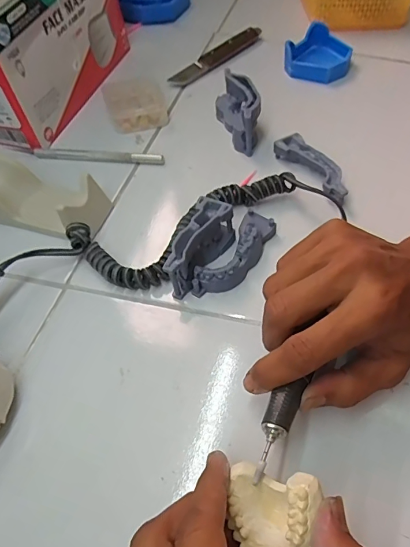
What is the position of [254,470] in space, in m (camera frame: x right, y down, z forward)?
(0.027, 0.106, 0.205)

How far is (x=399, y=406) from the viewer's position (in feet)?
0.799

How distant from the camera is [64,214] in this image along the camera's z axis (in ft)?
1.131

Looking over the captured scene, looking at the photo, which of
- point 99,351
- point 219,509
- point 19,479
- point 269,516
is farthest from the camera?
point 99,351

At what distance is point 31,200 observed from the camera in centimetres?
38.5

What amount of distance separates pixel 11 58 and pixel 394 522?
43.5 cm

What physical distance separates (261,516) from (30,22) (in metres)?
0.407

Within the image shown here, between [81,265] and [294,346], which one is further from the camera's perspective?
[81,265]

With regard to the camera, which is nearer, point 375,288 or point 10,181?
point 375,288

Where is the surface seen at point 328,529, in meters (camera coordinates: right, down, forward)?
(0.053, 0.111, 0.158)

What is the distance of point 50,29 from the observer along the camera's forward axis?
0.418 meters

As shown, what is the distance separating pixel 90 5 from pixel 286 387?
416 millimetres

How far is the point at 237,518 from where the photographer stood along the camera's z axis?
0.199m

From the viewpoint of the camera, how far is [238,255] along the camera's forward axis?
321mm

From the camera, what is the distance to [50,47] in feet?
1.387

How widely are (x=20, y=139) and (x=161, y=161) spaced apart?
12.6cm

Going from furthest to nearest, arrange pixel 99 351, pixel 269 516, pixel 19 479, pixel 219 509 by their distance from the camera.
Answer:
1. pixel 99 351
2. pixel 19 479
3. pixel 269 516
4. pixel 219 509

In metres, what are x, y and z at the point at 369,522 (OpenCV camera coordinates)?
(0.094, 0.143, 0.204)

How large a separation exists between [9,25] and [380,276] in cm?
33.4

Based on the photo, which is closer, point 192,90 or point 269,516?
point 269,516

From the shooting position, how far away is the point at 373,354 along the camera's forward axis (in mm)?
237

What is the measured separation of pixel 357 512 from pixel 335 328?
0.359 feet

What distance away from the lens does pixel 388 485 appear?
21.4 cm
